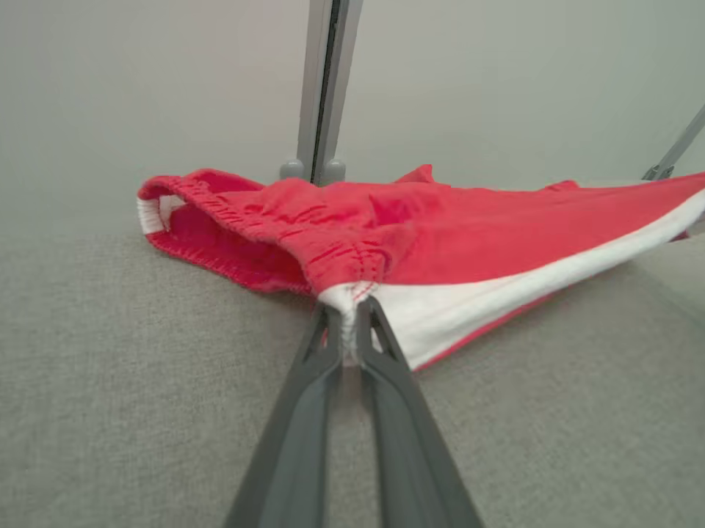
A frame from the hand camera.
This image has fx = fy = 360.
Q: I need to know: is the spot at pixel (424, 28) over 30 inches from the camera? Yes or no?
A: no
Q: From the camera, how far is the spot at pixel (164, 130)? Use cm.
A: Its depth is about 47.6 centimetres.
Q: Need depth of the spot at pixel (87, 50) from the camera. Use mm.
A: Depth: 390 millimetres.
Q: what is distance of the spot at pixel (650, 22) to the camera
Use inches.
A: 25.9 inches.
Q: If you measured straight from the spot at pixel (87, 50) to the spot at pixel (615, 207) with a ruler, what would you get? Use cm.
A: 51.9 centimetres
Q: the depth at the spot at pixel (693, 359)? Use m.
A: About 0.215 metres.
